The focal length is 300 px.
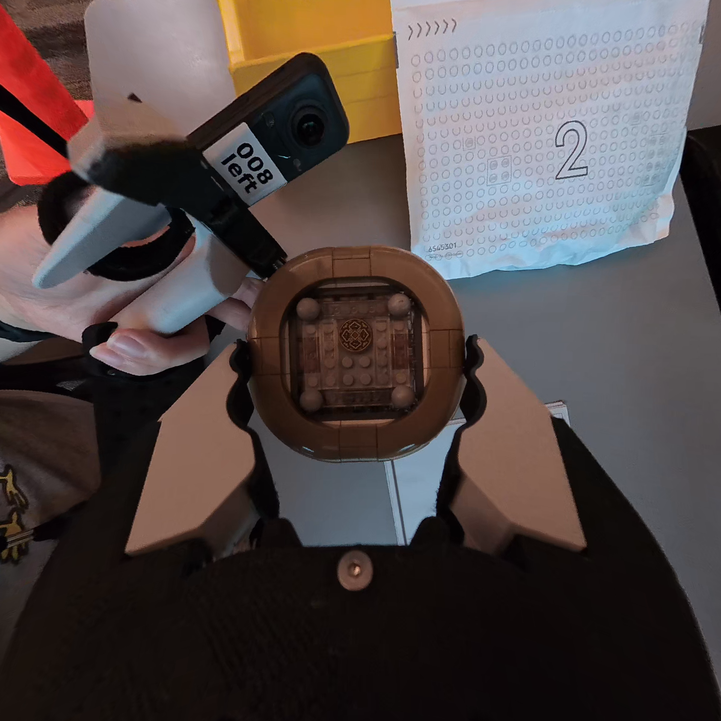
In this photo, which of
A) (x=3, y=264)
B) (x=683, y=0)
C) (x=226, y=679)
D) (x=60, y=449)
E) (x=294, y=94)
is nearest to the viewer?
(x=226, y=679)

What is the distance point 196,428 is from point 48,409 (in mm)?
388

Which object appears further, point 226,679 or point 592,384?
point 592,384

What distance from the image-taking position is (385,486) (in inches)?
11.07

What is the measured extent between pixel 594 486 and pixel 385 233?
285mm

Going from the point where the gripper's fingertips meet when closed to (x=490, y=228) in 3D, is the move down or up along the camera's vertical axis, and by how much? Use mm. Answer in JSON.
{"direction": "up", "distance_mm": 97}

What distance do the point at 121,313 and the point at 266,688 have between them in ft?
0.563

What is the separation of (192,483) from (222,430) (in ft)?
0.054

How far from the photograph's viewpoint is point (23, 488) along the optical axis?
270 millimetres

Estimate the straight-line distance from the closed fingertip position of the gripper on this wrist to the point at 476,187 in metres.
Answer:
0.180

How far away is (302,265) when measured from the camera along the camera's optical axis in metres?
0.125

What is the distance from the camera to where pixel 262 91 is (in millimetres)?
157

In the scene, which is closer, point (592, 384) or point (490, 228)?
point (490, 228)

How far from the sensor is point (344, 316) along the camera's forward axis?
13.1cm

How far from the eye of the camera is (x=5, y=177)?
41.58 inches

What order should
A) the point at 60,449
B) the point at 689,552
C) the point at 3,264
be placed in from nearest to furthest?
the point at 3,264, the point at 689,552, the point at 60,449

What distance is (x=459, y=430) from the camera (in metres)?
0.083

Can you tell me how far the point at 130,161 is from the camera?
6.2 cm

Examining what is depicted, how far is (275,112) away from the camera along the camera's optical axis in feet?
0.523

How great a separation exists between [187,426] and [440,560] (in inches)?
2.78

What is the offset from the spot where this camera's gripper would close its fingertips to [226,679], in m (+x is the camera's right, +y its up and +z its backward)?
(-0.016, -0.055, 0.114)

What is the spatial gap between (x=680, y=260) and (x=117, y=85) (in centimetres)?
60.3

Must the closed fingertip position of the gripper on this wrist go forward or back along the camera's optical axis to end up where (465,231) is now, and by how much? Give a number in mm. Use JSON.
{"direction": "forward", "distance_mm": 103}

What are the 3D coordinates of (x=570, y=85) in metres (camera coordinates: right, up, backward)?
(0.155, 0.204, -0.224)

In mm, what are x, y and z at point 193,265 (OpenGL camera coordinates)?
(-80, 45, -144)

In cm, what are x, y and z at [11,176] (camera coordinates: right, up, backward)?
(-107.2, 56.6, -93.0)

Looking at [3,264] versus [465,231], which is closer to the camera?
[3,264]
